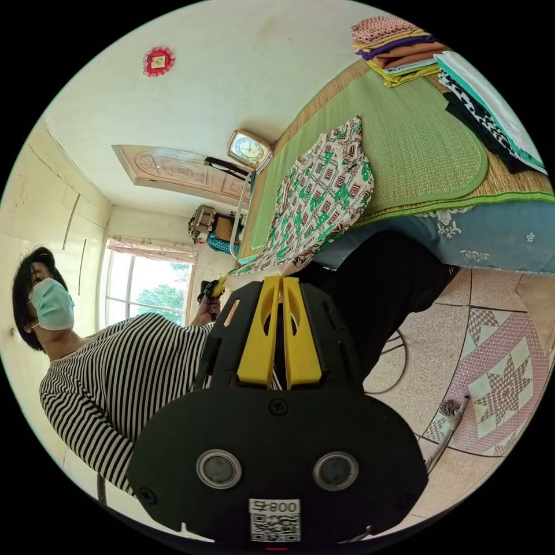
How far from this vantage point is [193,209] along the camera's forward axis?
256.3 cm

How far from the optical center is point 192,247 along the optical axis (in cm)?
296.6

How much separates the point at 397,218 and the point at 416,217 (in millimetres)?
41

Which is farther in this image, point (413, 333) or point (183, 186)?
point (183, 186)

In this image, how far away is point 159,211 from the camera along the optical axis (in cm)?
259.4

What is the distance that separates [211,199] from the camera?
2.19m

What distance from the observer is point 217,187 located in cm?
199.4

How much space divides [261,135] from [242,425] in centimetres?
161.9

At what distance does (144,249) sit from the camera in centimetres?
252.1

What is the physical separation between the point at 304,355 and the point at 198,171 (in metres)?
2.35

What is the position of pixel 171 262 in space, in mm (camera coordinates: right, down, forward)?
(-2219, -396, 2883)

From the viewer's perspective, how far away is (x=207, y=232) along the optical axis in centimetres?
243.4

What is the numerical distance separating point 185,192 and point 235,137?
1.43 metres

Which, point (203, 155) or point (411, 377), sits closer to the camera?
point (411, 377)

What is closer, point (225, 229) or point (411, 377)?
point (411, 377)

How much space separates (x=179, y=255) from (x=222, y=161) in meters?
2.16

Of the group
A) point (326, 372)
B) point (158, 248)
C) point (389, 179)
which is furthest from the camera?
point (158, 248)

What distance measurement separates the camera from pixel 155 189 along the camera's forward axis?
1797mm

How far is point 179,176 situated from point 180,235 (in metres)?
1.43

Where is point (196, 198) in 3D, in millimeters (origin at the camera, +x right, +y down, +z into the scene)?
(-1298, -1295, 2139)

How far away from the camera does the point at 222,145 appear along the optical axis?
3.672 feet

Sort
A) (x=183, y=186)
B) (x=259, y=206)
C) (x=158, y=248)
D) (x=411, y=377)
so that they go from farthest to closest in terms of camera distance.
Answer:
(x=158, y=248)
(x=183, y=186)
(x=259, y=206)
(x=411, y=377)

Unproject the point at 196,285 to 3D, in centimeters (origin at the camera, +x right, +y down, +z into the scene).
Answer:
(-171.0, 8.7, 307.0)
